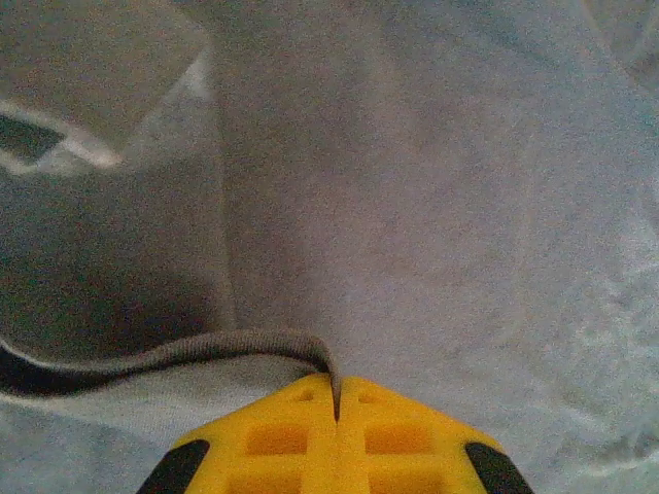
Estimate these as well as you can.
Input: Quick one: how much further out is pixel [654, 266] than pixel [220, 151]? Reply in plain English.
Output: I'd say 0.133 m.
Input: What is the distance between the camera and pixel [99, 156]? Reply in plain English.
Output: The depth is 0.101 m.
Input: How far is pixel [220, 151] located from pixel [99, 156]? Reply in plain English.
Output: Roughly 0.033 m.
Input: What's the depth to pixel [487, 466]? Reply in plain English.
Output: Roughly 0.058 m from the viewpoint.
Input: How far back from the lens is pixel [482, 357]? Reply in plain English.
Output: I'd estimate 0.197 m.
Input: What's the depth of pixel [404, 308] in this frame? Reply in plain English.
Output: It's 0.167 m away.
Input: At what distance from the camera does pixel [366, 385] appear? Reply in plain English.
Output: Close to 0.085 m.
